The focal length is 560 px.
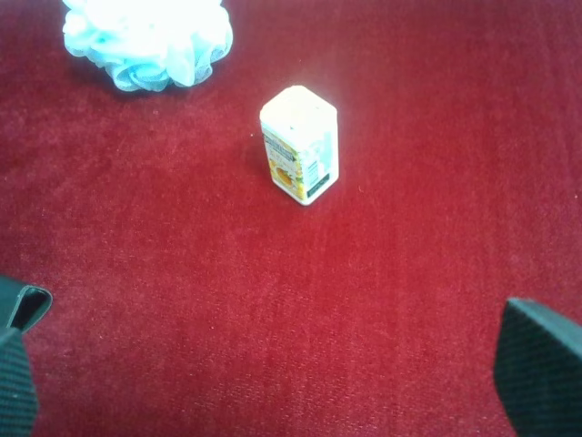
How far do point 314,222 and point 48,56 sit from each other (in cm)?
32.8

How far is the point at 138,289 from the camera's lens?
407 mm

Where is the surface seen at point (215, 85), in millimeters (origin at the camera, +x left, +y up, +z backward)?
(75, 132, -511)

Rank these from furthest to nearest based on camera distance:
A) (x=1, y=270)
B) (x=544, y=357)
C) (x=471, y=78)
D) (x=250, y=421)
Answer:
(x=471, y=78) > (x=1, y=270) > (x=250, y=421) > (x=544, y=357)

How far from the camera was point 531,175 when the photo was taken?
0.433 metres

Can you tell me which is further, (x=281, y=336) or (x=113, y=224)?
(x=113, y=224)

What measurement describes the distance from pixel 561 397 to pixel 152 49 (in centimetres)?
43.3

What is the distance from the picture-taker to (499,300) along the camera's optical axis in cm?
38.0

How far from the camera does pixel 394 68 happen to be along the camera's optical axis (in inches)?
19.87

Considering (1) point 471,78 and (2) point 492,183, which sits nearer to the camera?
(2) point 492,183

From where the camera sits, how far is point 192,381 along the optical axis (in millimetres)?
368

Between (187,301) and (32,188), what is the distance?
177 mm

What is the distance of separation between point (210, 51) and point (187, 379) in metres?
0.273

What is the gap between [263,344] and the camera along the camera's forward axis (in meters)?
0.377

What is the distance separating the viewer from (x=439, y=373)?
358mm

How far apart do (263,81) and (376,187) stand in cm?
15.5

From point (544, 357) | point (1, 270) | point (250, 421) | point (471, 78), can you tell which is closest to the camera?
point (544, 357)

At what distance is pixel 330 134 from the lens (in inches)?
15.28

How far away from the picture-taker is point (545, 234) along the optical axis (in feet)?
1.328

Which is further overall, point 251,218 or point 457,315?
point 251,218

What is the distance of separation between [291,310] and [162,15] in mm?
265

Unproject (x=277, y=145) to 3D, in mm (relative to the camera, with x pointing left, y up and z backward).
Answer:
(13, 59, -389)

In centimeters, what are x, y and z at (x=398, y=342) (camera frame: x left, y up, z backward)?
(-6.7, -7.5, -37.1)
